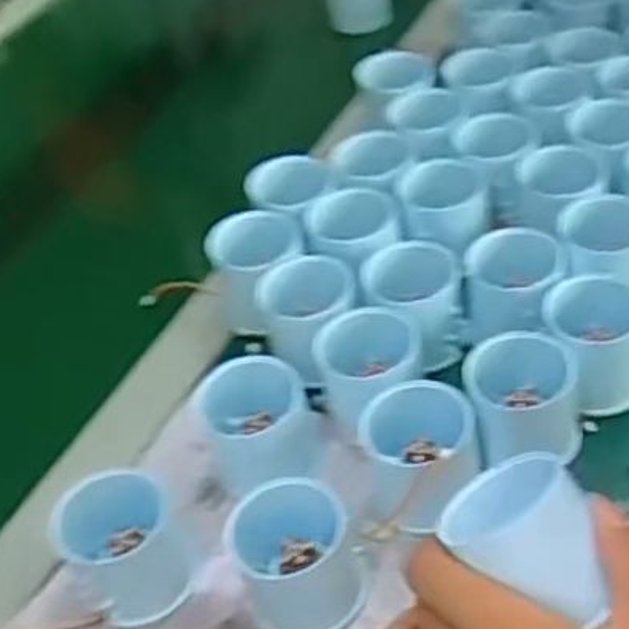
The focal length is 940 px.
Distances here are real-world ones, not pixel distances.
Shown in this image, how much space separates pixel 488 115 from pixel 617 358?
21.7cm

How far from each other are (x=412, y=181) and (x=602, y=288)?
14.3 cm

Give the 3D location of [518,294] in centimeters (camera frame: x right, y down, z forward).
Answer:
(10.5, -1.0, 47.9)

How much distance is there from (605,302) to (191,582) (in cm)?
24.8

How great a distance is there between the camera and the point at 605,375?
455mm

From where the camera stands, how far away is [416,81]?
0.640 meters

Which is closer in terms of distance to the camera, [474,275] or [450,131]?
[474,275]

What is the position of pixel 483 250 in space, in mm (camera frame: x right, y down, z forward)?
(91, -34, 505)

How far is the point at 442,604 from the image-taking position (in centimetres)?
31.4

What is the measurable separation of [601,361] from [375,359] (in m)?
0.116

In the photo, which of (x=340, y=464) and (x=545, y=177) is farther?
(x=545, y=177)

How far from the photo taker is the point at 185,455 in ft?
1.641

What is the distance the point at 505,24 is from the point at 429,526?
401 mm

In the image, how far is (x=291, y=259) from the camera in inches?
20.94

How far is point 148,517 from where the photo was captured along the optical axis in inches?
17.20

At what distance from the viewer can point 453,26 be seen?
0.732 meters

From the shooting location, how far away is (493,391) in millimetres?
459

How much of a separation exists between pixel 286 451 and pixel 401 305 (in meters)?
0.096

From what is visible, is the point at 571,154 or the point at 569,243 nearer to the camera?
the point at 569,243

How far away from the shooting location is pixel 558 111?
1.940 feet

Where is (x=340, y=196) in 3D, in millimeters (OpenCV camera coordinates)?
(16, -69, 563)
